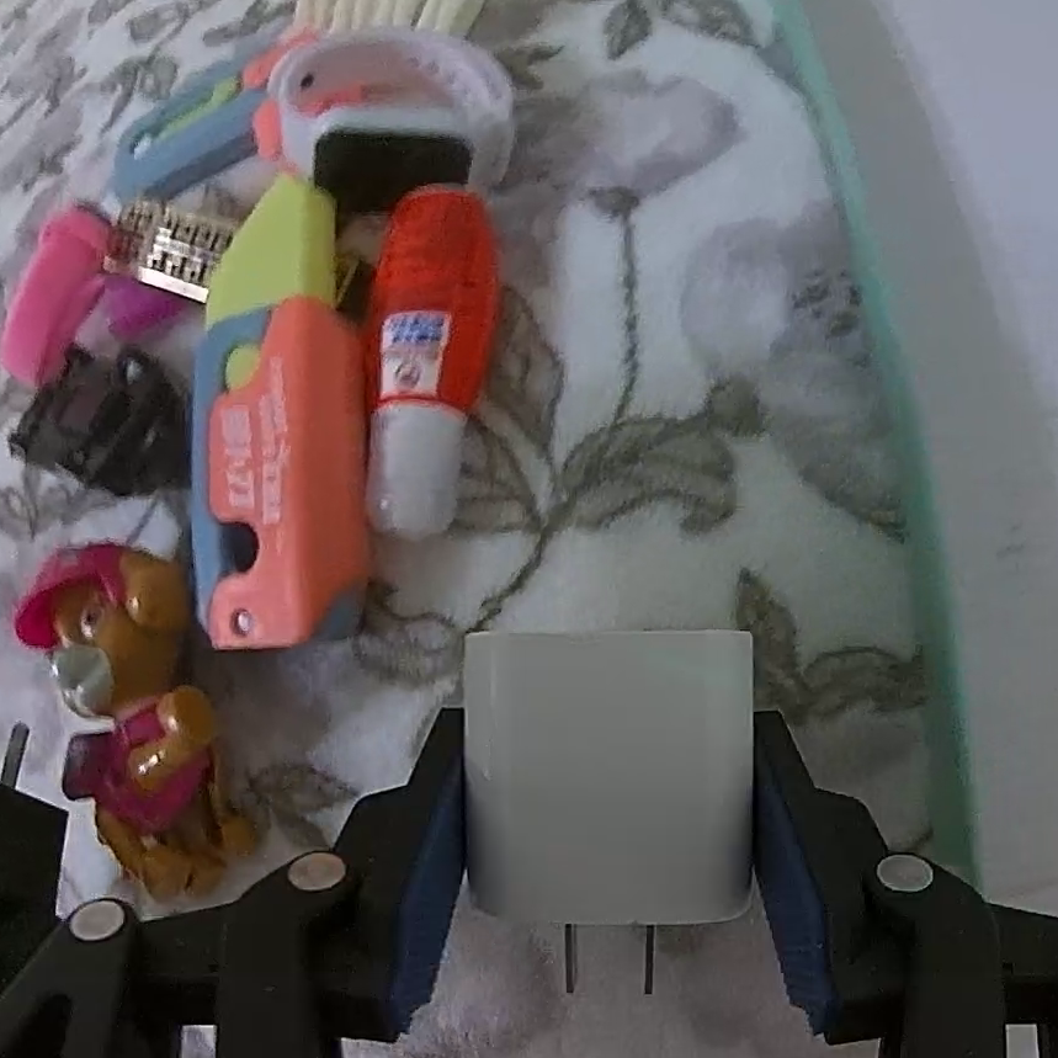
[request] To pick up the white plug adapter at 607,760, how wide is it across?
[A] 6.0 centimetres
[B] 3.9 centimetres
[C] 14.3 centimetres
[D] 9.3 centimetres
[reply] [B] 3.9 centimetres
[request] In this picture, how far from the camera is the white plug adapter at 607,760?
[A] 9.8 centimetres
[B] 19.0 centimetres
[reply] [A] 9.8 centimetres
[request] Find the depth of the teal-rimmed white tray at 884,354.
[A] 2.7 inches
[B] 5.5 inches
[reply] [B] 5.5 inches
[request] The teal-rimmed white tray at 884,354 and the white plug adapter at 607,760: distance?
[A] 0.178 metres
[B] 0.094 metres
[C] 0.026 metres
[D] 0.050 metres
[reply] [B] 0.094 metres
